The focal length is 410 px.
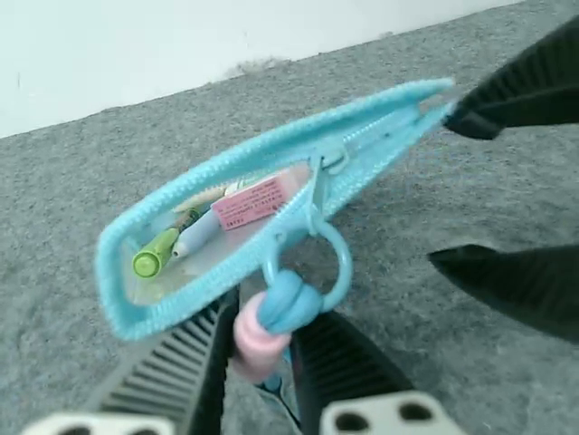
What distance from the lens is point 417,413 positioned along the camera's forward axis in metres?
0.08

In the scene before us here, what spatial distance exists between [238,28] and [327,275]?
26.3cm

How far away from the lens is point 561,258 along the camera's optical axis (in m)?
0.10

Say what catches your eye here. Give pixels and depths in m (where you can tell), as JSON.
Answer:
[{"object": "pale blue pen", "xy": [195, 237]}, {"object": "blue ring", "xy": [319, 259]}, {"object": "zip slider", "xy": [331, 161]}, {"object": "green pen", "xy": [155, 256]}, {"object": "blue-and-pink knotted charm", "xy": [288, 304], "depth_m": 0.101}]

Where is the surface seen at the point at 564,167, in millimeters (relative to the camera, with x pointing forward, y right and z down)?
(273, 184, -33)

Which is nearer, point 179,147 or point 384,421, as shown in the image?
point 384,421

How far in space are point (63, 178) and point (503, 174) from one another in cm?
33.1

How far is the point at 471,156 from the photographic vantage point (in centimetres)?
29.0

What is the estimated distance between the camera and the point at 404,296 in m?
0.23

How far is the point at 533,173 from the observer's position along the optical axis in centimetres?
27.3

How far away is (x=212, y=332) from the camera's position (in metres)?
0.10

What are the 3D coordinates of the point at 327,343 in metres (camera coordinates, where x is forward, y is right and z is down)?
(0.100, 0.010, 0.031)

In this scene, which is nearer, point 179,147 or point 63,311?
point 63,311

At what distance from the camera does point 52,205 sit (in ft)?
1.02

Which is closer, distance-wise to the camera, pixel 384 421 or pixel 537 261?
pixel 384 421

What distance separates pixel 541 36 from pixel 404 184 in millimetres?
221

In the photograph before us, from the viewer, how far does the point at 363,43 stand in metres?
0.41

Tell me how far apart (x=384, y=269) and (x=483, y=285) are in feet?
0.42
